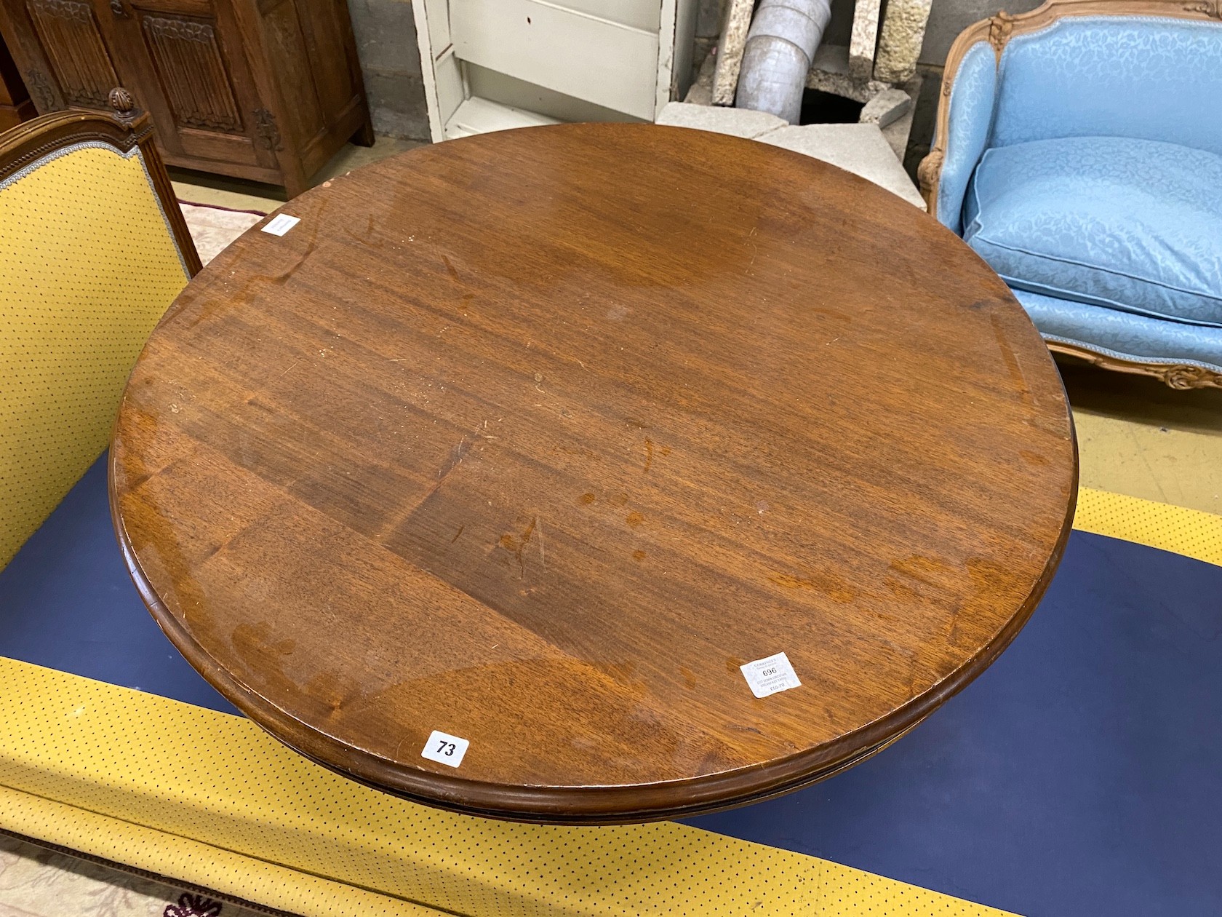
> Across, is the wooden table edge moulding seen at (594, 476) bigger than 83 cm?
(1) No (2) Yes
2
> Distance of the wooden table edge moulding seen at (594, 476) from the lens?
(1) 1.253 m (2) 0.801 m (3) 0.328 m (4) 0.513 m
1
